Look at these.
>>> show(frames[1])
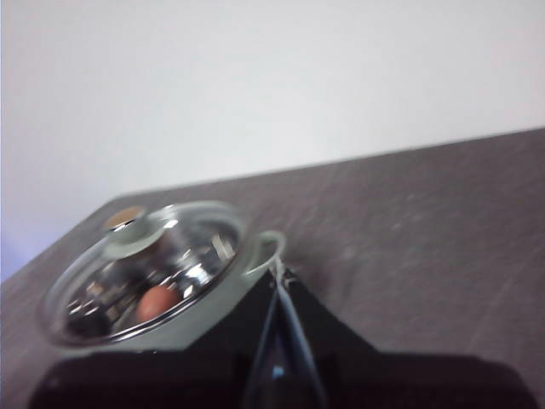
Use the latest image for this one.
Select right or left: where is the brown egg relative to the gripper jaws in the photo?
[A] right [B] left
B
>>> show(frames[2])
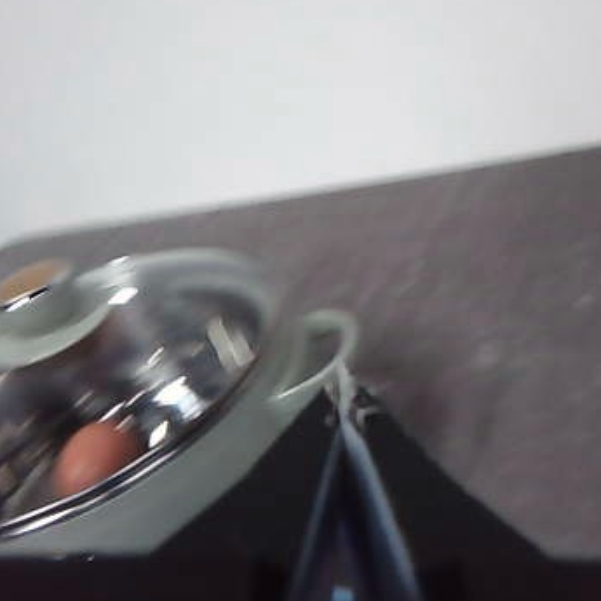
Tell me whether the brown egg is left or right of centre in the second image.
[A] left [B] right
A
